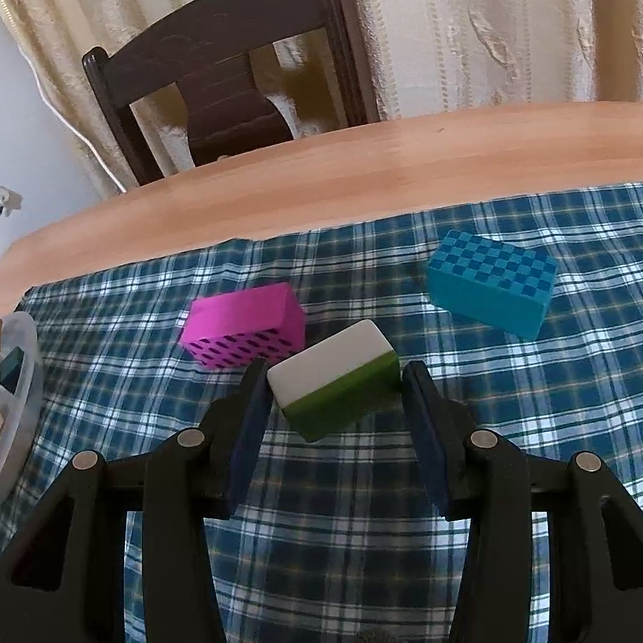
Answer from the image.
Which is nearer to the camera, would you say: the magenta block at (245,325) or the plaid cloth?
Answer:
plaid cloth
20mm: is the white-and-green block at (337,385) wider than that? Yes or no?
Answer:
yes
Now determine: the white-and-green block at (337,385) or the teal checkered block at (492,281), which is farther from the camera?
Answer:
teal checkered block
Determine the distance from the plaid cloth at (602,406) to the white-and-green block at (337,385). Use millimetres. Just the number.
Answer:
117
